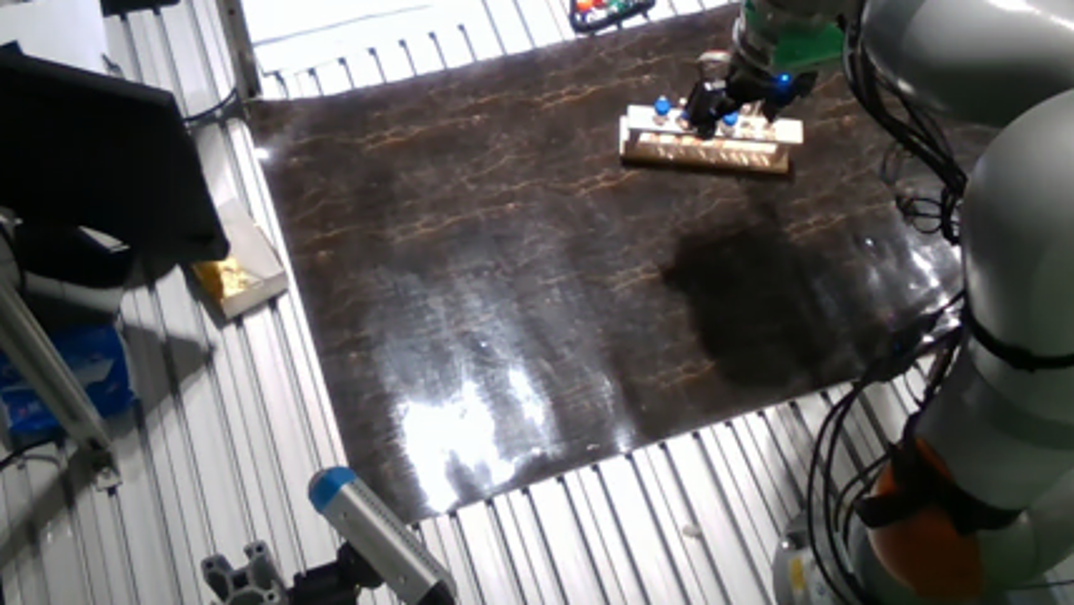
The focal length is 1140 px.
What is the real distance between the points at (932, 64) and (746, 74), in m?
0.38
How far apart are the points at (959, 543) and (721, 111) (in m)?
0.54
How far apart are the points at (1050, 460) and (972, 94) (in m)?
0.28
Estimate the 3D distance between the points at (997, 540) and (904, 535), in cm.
7.3
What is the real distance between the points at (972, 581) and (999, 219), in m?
0.37
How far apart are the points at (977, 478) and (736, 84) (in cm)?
51.2
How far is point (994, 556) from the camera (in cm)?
93.2
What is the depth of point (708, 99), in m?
1.24
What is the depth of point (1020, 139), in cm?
73.2
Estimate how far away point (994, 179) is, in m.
0.73
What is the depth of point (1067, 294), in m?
0.73
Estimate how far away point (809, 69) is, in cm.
126.4
